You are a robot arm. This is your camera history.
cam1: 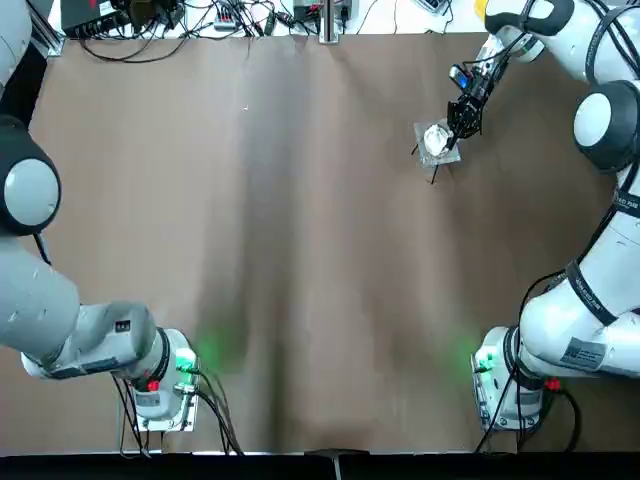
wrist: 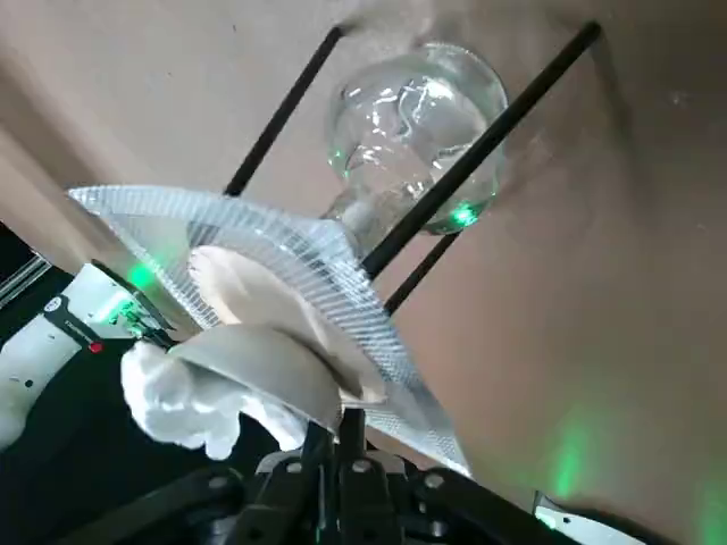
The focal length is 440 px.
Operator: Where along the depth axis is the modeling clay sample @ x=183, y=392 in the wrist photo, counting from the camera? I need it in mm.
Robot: 131 millimetres
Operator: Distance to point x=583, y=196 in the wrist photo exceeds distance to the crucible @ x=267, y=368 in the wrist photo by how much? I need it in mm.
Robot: 67 millimetres
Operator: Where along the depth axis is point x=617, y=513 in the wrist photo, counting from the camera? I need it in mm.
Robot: 459 millimetres
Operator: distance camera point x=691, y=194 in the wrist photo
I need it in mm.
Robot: 173 millimetres
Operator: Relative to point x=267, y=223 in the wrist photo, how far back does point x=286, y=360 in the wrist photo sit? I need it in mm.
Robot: 32 millimetres
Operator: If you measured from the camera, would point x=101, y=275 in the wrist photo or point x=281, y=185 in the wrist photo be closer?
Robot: point x=281, y=185 in the wrist photo
